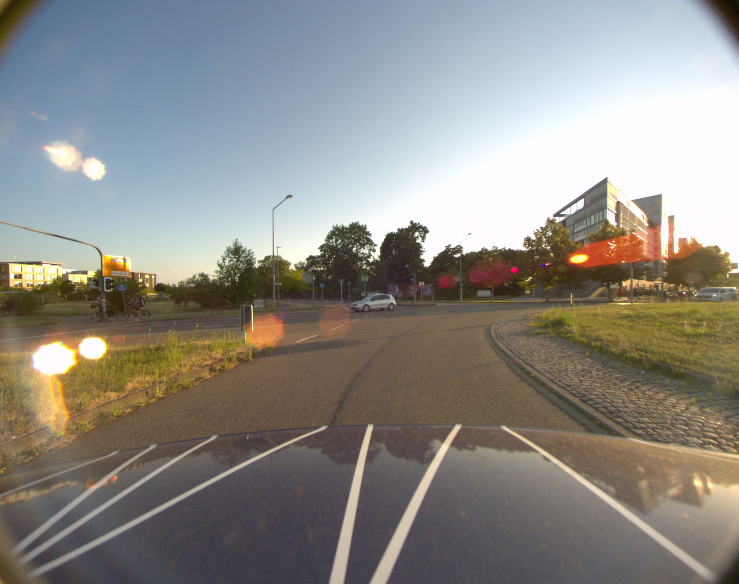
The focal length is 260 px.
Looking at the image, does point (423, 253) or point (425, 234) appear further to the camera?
point (423, 253)

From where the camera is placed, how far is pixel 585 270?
38.6 metres

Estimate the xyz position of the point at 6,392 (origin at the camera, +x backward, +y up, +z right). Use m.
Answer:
(-4.11, -1.54, -5.77)

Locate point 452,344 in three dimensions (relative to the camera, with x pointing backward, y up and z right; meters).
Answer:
(-8.04, -1.52, 2.53)

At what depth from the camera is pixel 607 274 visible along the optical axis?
4088 centimetres

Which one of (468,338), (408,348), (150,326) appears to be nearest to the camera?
(408,348)

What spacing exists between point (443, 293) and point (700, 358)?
5138 cm

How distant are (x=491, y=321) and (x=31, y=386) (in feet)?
49.8

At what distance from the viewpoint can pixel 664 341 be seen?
6.29 m

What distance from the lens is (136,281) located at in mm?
25217

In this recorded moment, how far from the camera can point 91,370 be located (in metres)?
5.20

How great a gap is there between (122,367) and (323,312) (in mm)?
18244

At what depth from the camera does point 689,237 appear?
2270 inches

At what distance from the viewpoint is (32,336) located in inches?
498

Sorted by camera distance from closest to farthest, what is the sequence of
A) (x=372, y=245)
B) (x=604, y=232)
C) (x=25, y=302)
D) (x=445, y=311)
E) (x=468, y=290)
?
(x=445, y=311), (x=25, y=302), (x=604, y=232), (x=468, y=290), (x=372, y=245)

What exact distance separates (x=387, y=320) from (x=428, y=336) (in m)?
6.08

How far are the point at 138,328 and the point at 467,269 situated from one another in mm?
72953

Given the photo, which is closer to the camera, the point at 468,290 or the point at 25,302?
the point at 25,302

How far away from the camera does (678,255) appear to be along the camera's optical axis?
5178 cm

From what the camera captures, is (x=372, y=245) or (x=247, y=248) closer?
(x=247, y=248)

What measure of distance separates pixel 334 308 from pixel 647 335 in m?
24.6

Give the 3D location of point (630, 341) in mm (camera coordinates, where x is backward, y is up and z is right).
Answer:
(-6576, -1180, 6574)

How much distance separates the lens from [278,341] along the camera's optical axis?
9284mm
